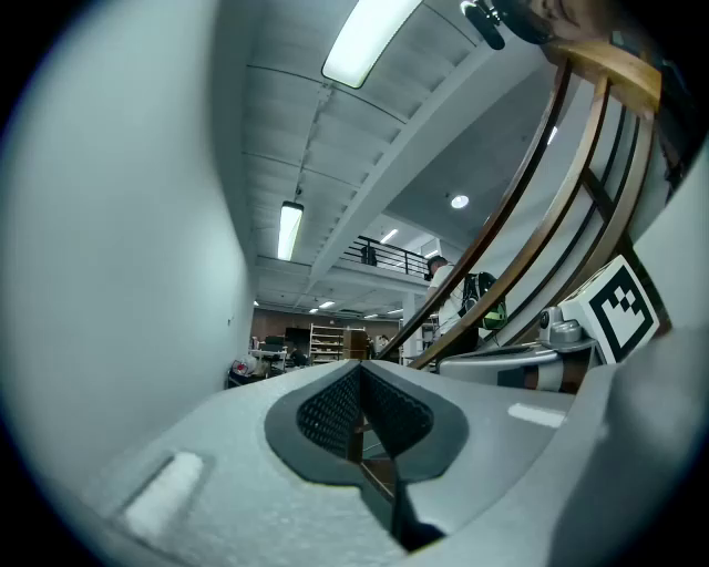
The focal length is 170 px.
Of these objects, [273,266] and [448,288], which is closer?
[448,288]

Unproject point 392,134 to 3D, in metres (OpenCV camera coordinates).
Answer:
(0.258, -1.059, 0.967)

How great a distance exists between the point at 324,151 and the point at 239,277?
180.2 centimetres

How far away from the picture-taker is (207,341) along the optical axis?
1142 mm

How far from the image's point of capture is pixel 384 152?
1106mm

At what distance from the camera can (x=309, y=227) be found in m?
2.090

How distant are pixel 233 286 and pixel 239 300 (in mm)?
442

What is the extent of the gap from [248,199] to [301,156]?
871mm

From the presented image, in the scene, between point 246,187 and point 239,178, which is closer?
point 239,178

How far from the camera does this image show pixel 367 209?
4.821 feet

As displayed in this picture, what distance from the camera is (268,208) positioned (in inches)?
67.71

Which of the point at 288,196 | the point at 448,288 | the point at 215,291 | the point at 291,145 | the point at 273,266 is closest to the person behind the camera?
the point at 448,288

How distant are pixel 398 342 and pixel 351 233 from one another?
130.3 cm

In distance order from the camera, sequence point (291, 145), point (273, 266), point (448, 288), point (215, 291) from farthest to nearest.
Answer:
point (273, 266) > point (215, 291) > point (291, 145) > point (448, 288)

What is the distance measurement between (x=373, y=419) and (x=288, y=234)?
1.805 m

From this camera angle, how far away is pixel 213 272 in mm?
1150

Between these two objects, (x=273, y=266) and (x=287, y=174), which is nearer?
(x=287, y=174)

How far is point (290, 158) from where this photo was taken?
115.0cm

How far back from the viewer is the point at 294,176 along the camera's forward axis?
4.350 feet

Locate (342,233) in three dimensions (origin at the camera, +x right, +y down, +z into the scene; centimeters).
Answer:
(-15.8, -53.5, 182.7)

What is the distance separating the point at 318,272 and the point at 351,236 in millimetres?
1278

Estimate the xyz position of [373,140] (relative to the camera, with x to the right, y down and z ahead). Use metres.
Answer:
(0.125, -1.043, 1.020)

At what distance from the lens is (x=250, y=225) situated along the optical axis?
191.8 centimetres
